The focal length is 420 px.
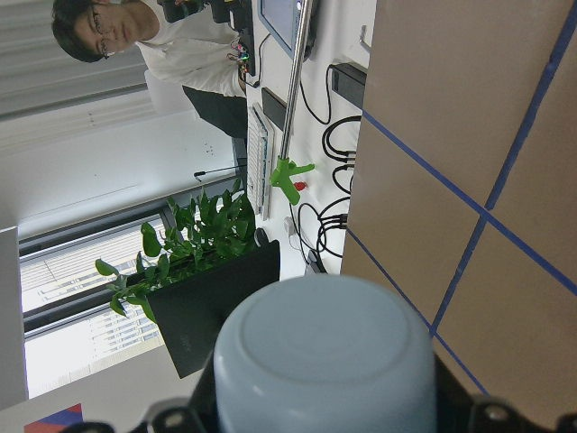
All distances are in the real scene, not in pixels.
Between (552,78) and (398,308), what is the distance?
317 millimetres

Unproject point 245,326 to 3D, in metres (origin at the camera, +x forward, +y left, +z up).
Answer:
(0.123, 0.013, -0.032)

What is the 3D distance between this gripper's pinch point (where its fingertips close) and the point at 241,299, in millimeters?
910

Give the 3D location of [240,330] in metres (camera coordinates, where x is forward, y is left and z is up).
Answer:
(0.122, 0.015, -0.033)

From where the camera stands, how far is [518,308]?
456mm

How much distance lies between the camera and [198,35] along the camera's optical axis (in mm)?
1432

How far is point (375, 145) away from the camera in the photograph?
60.4 centimetres

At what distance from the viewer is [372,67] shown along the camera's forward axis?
54.9 cm

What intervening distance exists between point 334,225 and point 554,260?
51.4cm

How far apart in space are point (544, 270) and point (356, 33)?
0.466m

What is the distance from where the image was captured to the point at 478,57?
40.0 cm

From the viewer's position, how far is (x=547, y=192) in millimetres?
379

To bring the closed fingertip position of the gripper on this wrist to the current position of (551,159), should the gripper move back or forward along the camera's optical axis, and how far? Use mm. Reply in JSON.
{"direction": "forward", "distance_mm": 205}

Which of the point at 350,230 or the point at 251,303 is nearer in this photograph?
the point at 251,303

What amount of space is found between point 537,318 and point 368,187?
303 millimetres

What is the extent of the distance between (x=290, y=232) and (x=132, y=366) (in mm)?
1736

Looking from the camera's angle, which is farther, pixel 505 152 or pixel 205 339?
pixel 205 339

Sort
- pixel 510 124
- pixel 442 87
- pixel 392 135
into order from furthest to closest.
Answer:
pixel 392 135 → pixel 442 87 → pixel 510 124

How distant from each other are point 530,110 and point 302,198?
788 millimetres

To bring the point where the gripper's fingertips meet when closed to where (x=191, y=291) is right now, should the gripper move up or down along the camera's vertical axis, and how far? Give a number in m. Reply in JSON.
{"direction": "down", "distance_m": 0.109}

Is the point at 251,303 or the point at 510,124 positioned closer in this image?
the point at 251,303

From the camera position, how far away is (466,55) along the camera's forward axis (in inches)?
16.18

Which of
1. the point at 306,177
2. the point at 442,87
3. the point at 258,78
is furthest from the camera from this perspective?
the point at 258,78

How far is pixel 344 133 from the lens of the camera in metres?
0.818

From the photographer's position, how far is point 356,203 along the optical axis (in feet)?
2.331

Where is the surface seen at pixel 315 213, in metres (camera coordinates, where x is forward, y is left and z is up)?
(1.074, -0.065, 0.008)

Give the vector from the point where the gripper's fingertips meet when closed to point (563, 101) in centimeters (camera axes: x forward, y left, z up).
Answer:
(17.9, -21.0, 15.1)
